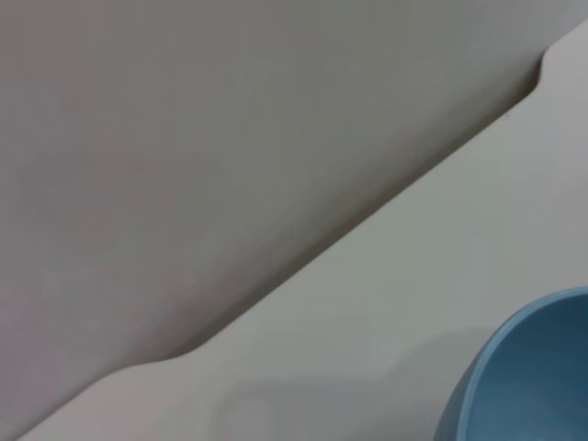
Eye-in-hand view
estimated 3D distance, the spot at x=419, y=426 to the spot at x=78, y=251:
18.9 centimetres
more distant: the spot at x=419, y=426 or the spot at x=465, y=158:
The spot at x=465, y=158
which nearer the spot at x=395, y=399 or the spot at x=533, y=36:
The spot at x=395, y=399
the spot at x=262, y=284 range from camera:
38.6 centimetres
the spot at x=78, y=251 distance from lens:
26.6 centimetres
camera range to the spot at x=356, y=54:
30.9 centimetres
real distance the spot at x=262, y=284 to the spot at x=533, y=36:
27.7 centimetres
